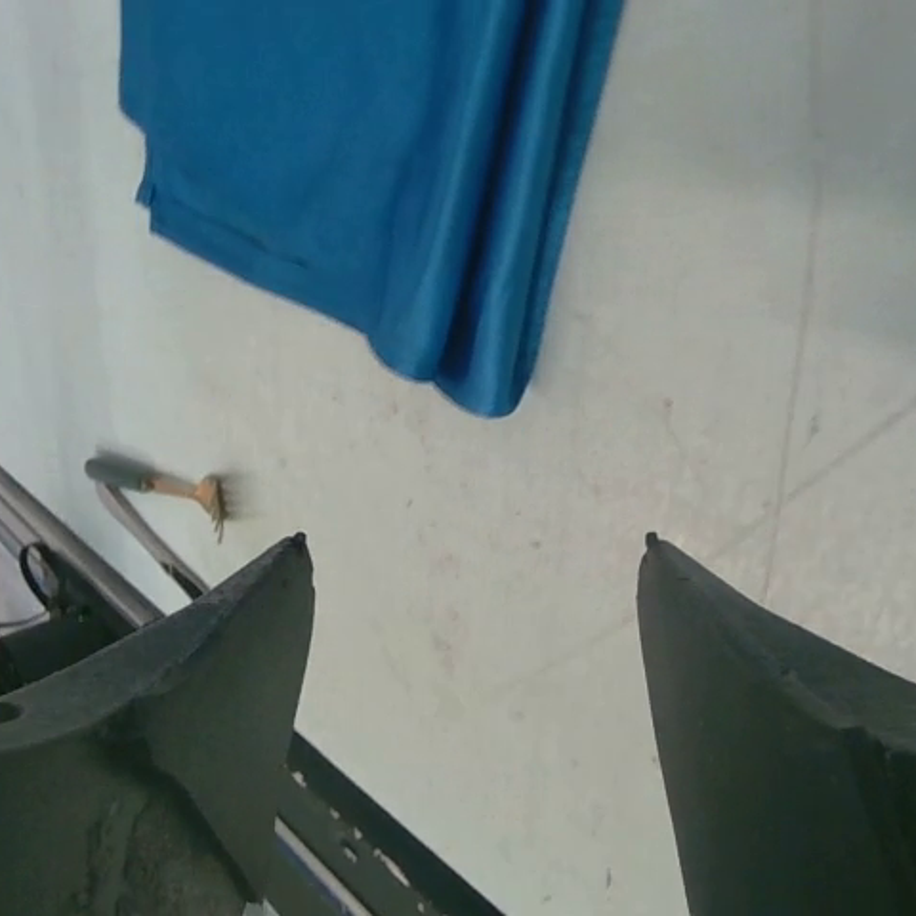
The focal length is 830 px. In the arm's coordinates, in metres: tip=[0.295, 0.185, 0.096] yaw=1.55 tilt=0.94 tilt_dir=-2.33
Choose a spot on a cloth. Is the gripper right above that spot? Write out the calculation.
Cloth: at (365, 128)
Spot straight below the gripper: (717, 451)
Gap right in the image ≈ -0.133 m
Gap up in the image ≈ 0.081 m
Image right, in the arm's axes = (cos(yaw), sin(yaw)) = (cos(1.55), sin(1.55)) = (0.021, 1.000)
Image up, in the arm's axes = (-sin(yaw), cos(yaw)) = (-1.000, 0.021)
Move = gap right × image right + gap up × image up = -0.133 × (0.021, 1.000) + 0.081 × (-1.000, 0.021) = (-0.084, -0.131) m
New position = tip + move = (0.295, 0.185) + (-0.084, -0.131) = (0.211, 0.054) m
Distance to move = √((-0.084)² + (-0.131)²) = 0.156 m
Lined up (within 0.02 m)? 0.156 ≥ 0.02, so no
